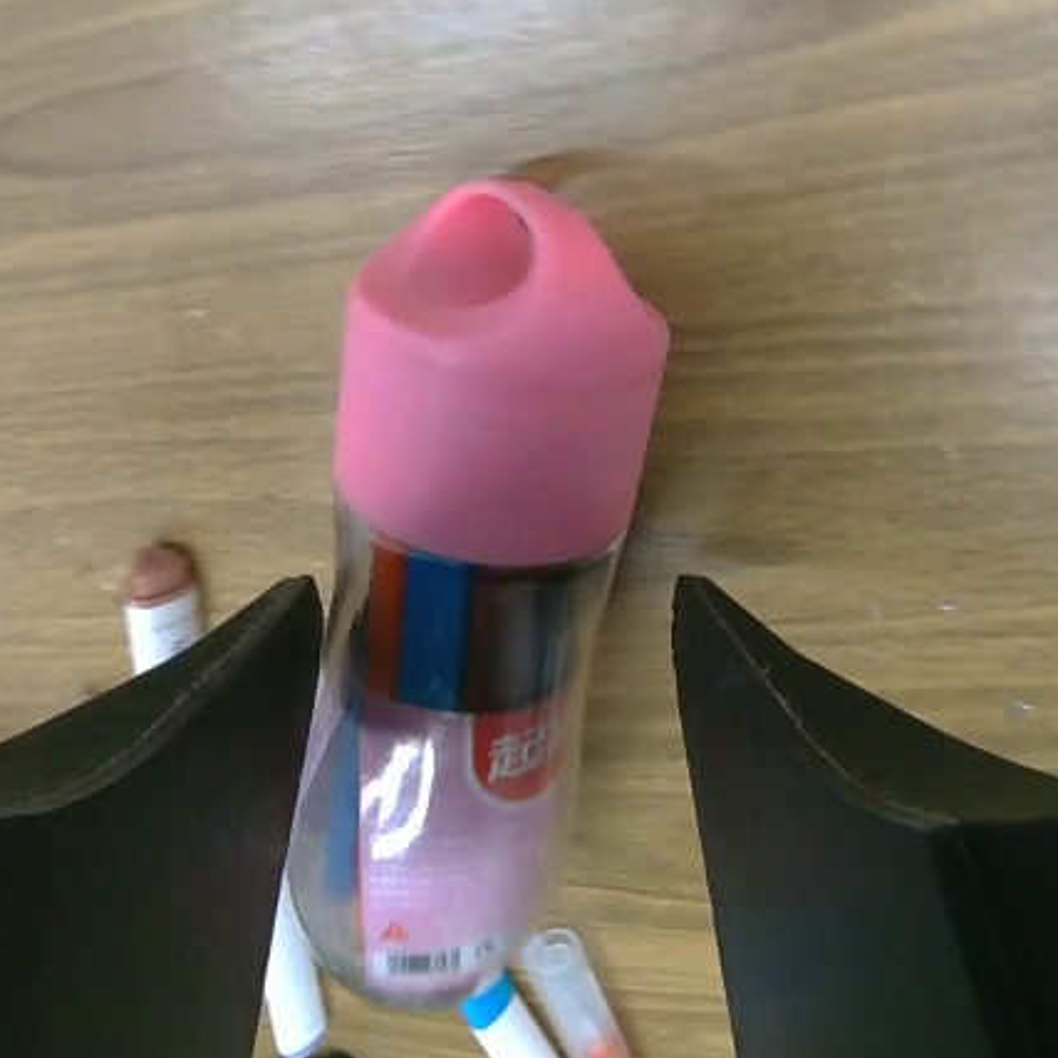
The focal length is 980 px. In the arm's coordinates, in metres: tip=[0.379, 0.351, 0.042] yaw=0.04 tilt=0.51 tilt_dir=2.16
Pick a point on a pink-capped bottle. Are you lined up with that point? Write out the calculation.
Pink-capped bottle: at (504, 360)
Spot straight below the gripper: (494, 604)
Error right in the image ≈ 0.008 m
Error up in the image ≈ 0.045 m
Image right, in the arm's axes = (cos(yaw), sin(yaw)) = (cos(0.04), sin(0.04)) = (0.999, 0.040)
Image up, in the arm's axes = (-sin(yaw), cos(yaw)) = (-0.040, 0.999)
Move = error right × image right + error up × image up = 0.008 × (0.999, 0.040) + 0.045 × (-0.040, 0.999) = (0.006, 0.045) m
Goal = tip + move = (0.379, 0.351) + (0.006, 0.045) = (0.385, 0.396) m
Length of the move = √(0.006² + 0.045²) = 0.045 m
Lined up (within 0.02 m)? 0.045 ≥ 0.02, so no
